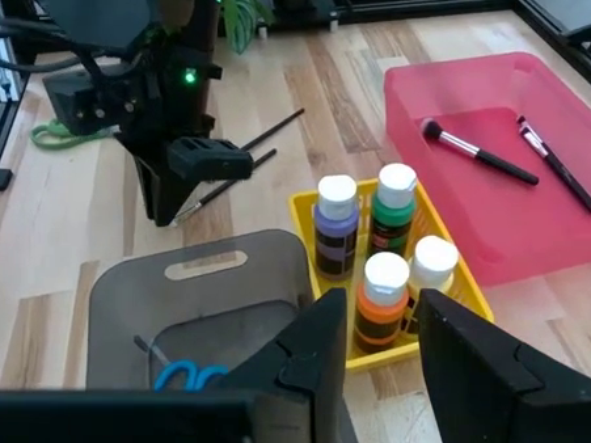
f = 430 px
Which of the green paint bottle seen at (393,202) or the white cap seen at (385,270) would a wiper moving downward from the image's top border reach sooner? the green paint bottle
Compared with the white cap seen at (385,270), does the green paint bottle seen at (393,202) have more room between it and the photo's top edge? no
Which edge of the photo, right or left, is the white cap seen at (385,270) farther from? left
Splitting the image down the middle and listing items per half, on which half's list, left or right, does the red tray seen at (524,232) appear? right
